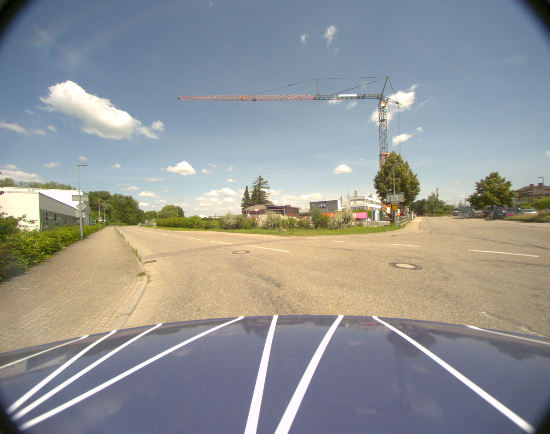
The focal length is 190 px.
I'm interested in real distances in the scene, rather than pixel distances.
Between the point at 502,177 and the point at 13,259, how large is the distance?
65276 millimetres

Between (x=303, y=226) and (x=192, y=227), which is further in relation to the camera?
(x=192, y=227)

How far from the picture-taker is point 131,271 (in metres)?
6.35

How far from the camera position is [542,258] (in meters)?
6.38

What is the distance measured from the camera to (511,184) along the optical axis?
39.6 m

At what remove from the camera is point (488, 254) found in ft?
23.4

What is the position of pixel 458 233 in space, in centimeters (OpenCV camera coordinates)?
(1341, 107, 1422)

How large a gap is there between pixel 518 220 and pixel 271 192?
64026mm

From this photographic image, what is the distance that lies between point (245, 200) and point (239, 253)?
6866 cm

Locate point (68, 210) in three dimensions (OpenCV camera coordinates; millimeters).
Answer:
(-30617, -1198, 28510)

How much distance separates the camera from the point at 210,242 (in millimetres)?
14113

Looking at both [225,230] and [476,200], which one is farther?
[476,200]

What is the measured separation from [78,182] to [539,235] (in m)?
32.7

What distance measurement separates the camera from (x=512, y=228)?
1576 cm

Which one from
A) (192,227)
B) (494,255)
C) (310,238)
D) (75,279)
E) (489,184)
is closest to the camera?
(75,279)

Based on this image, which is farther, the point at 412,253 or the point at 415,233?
the point at 415,233

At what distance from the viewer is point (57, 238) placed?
9747 millimetres

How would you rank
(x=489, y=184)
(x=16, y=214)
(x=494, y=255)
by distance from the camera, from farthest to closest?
(x=489, y=184) > (x=16, y=214) > (x=494, y=255)

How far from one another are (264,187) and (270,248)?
227ft

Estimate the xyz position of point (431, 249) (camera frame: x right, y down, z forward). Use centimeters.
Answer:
(675, 134, 842)

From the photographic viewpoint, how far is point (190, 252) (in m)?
9.89

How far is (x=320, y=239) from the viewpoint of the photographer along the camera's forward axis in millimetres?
13871

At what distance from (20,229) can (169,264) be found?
582 cm
